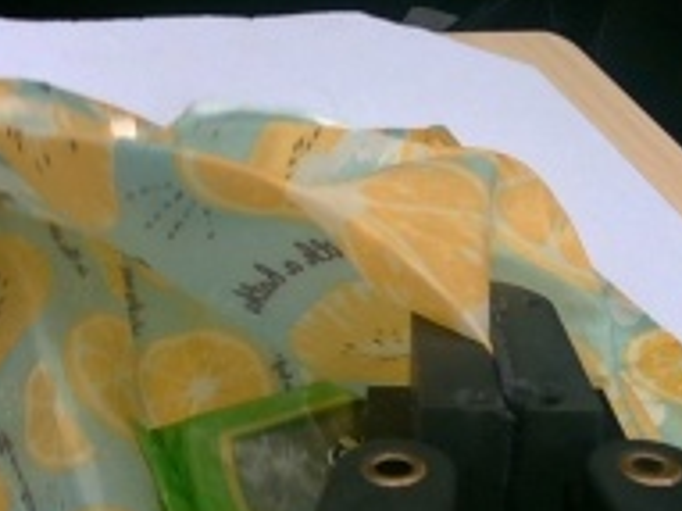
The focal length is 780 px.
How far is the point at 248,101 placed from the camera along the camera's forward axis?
1.379 feet

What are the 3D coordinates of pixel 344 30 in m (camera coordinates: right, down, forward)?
(0.004, -0.142, 0.502)

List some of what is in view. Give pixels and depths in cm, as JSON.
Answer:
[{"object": "packet", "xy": [223, 466], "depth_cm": 20.8}]

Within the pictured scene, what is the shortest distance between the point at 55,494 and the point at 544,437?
172 mm

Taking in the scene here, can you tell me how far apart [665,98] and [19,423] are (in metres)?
1.60

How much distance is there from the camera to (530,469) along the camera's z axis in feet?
0.25

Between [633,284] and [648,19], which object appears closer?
[633,284]

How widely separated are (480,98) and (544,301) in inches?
15.37

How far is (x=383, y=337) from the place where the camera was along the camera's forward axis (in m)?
0.11

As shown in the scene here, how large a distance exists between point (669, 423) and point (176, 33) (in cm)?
33.3

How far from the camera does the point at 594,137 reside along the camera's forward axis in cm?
48.4

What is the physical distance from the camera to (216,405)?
0.21 m

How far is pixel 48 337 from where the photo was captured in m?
0.23

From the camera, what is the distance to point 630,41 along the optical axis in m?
1.56

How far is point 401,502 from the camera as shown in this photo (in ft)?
0.21

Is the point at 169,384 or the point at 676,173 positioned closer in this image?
the point at 169,384

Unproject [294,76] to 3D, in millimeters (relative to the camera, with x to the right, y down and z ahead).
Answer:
(-25, -100, 449)

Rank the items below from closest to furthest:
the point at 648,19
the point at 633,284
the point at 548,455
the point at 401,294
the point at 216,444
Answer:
the point at 548,455 → the point at 401,294 → the point at 216,444 → the point at 633,284 → the point at 648,19
